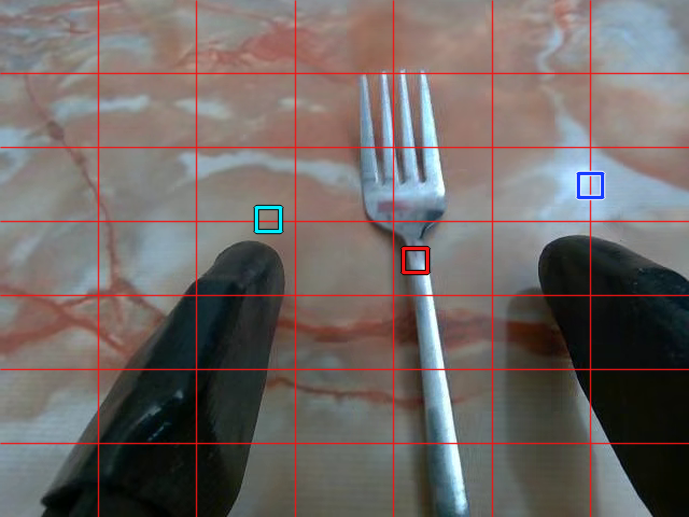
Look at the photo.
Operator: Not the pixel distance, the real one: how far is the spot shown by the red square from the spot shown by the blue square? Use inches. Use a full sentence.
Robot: distance from the spot shown by the red square to the spot shown by the blue square is roughly 2.3 in
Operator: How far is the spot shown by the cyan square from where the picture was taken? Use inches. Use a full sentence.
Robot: Along the camera's viewing axis, the spot shown by the cyan square is 5.1 in out.
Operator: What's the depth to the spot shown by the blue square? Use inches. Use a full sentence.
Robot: The depth of the spot shown by the blue square is 5.0 in.
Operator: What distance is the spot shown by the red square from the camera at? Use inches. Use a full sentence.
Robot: From the lens, the spot shown by the red square is about 4.5 in away.
